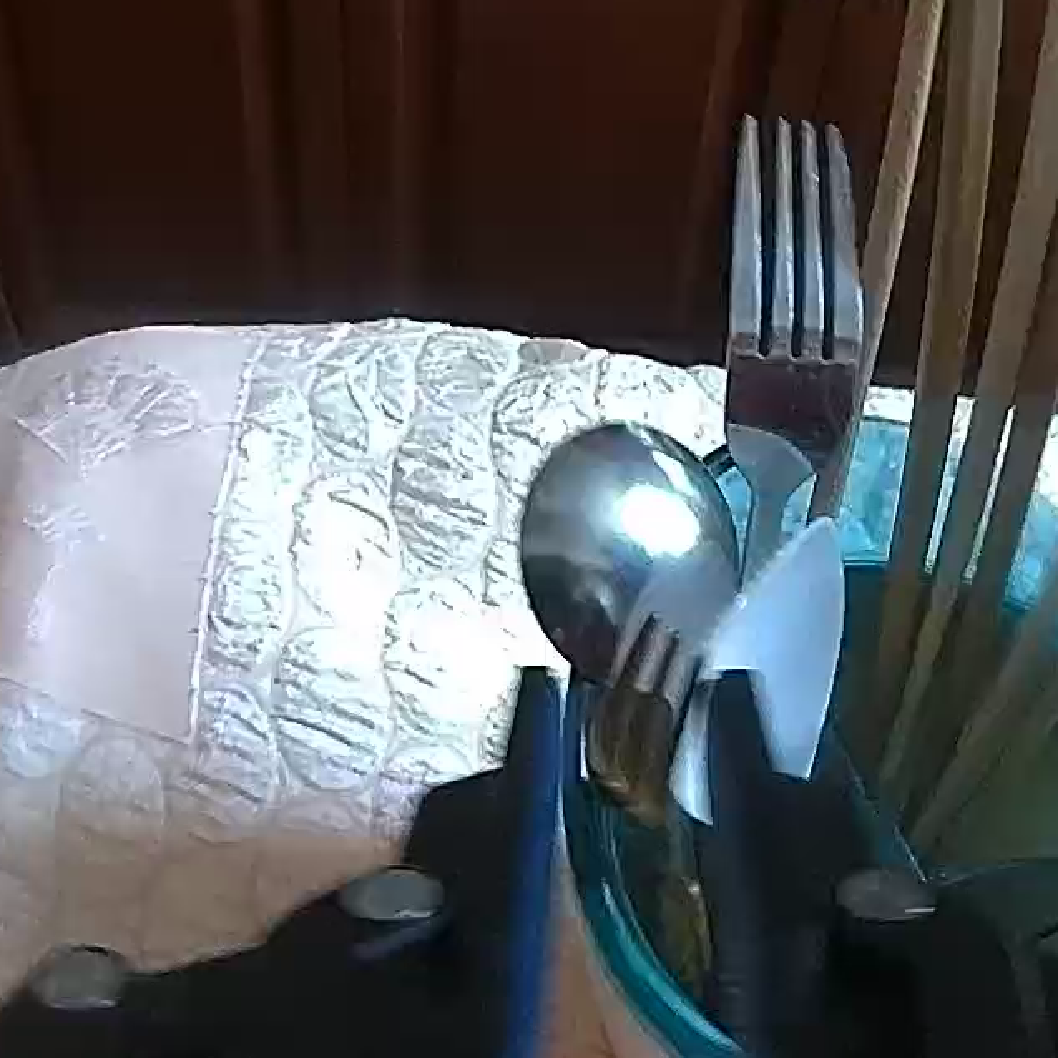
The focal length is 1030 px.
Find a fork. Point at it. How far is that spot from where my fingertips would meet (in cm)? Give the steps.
Where the fingertips would meet: pixel (623, 728), depth ≈ 13.1 cm
Fork: pixel (791, 346), depth ≈ 16.2 cm
Ahead = object depth - fingertip depth = 16.2 - 13.1 = 3.1 cm
Right of the fingertips ≈ 2.7 cm
Down from the fingertips ≈ -5.3 cm
Total distance = √(ahead² + right² + down²) = √(3.1² + 2.7² + (-5.3)²) = 6.7 cm
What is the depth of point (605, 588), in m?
0.149
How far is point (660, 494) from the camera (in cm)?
15.7
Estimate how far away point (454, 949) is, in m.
0.075
